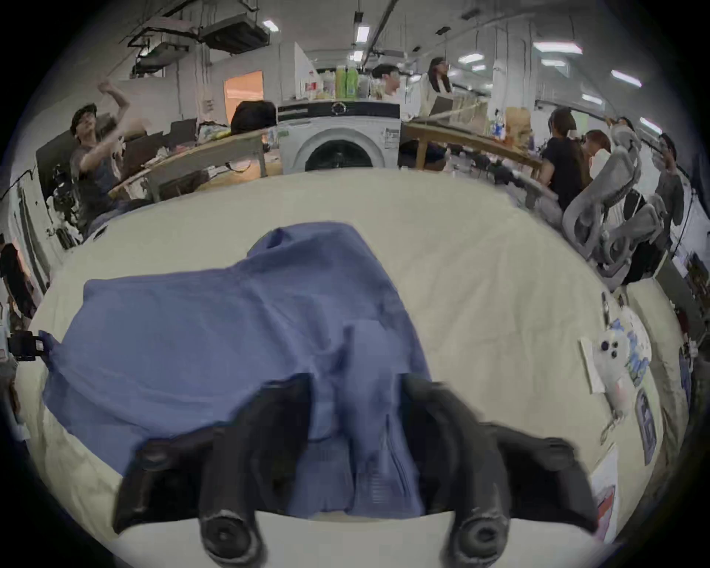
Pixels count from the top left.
The real-world distance between the surface at <430, 338> and the surface at <269, 185> is approximately sixty-one centimetres.
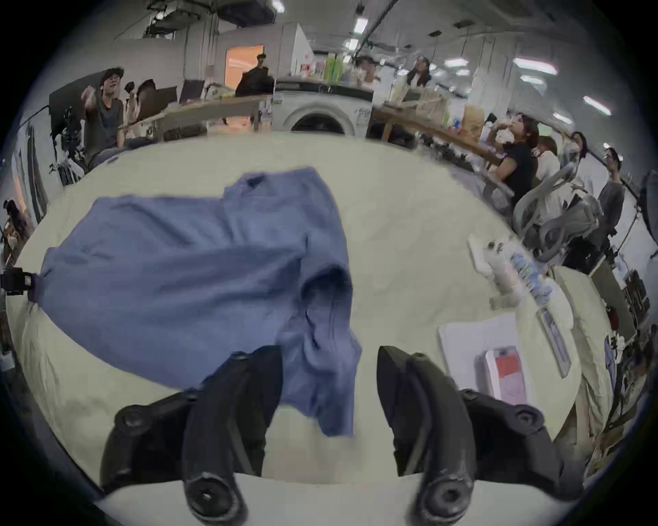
The real-world distance between the surface at <276, 190> and the surface at <163, 201> is approximately twenty-one centimetres.
